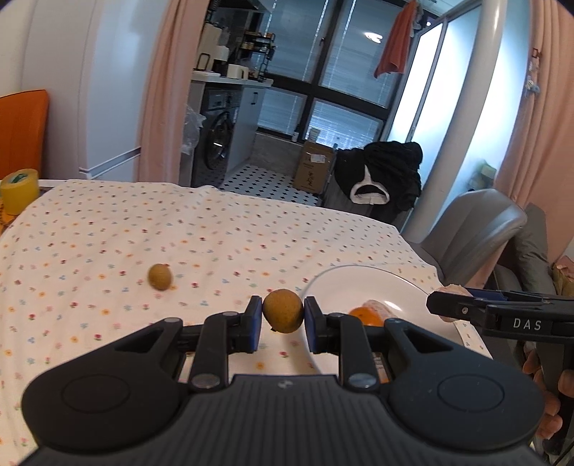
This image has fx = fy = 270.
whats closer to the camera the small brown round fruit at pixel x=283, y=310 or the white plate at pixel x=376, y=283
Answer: small brown round fruit
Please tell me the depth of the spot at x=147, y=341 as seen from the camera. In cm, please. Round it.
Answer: 8
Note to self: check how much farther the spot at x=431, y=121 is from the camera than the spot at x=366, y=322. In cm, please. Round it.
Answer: 111
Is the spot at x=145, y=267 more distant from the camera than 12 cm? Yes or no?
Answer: Yes
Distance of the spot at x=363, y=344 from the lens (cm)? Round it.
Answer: 8
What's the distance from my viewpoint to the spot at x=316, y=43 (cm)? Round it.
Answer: 214
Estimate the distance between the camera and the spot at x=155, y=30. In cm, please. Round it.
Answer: 70
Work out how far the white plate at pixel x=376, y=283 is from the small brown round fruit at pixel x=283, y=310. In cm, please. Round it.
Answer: 22
